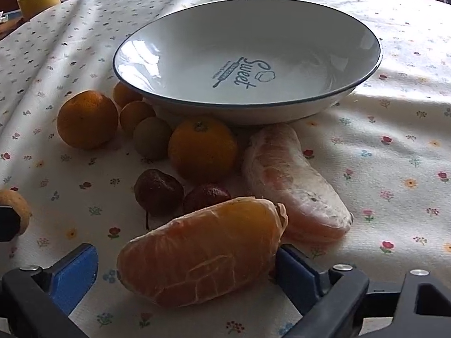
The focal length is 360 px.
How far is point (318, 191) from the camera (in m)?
0.17
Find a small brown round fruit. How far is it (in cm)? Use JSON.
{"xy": [16, 203], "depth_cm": 17.7}
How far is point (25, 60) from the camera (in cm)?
41.9
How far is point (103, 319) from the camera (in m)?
0.15
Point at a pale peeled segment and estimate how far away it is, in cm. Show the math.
Position in the image: (213, 251)
Edge pixels: (122, 284), (286, 225)
Size in the image = sqrt((286 - 122)^2 + (284 - 225)^2) = 174 px
Real size ≈ 7.5 cm
Depth = focal length * real size / size in the image = 360 * 7.5 / 174 = 15.5 cm
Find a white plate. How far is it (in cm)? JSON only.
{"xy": [256, 61], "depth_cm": 29.6}
